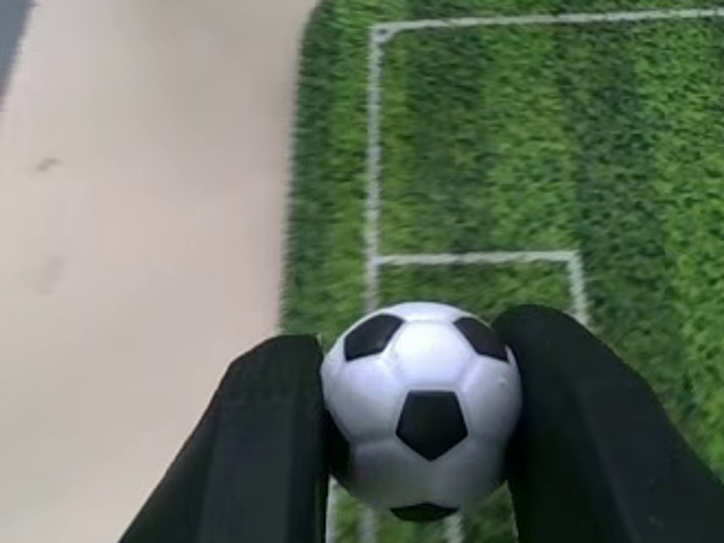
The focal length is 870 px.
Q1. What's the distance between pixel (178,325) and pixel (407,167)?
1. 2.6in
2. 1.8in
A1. 2

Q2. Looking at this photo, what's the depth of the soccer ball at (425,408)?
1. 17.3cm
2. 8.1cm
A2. 2

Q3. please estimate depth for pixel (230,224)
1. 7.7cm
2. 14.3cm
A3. 2

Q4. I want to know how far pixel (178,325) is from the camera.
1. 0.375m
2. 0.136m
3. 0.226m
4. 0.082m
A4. 2

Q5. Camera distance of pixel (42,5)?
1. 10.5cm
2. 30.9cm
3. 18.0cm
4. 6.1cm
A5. 3

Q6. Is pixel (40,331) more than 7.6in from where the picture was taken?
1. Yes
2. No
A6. 2

